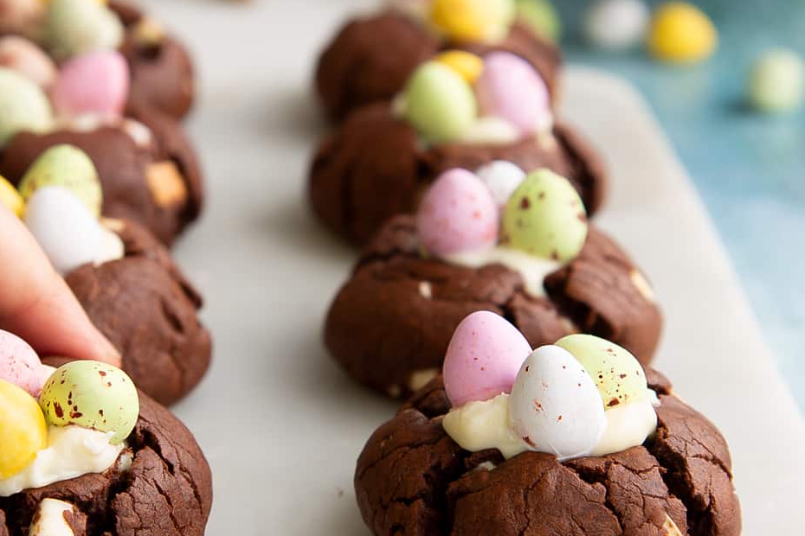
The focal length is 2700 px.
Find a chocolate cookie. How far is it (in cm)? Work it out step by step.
Position in the image: (551, 513)
Edge pixels: (358, 504), (738, 522)
Span in pixels = √((738 - 358)² + (522 - 504)²) = 380 px
Actual span ≈ 7.0 cm
Depth = focal length × actual span / span in pixels = 2700 × 7.0 / 380 = 49.7 cm
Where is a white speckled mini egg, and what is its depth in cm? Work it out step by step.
Position in the image: (557, 405)
Edge pixels: (536, 348), (575, 454)
Span in pixels = √((575 - 536)² + (454 - 348)²) = 113 px
Actual span ≈ 2.1 cm
Depth = focal length × actual span / span in pixels = 2700 × 2.1 / 113 = 50.2 cm
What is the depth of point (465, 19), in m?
0.694
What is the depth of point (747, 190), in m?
0.744
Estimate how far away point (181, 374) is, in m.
0.568
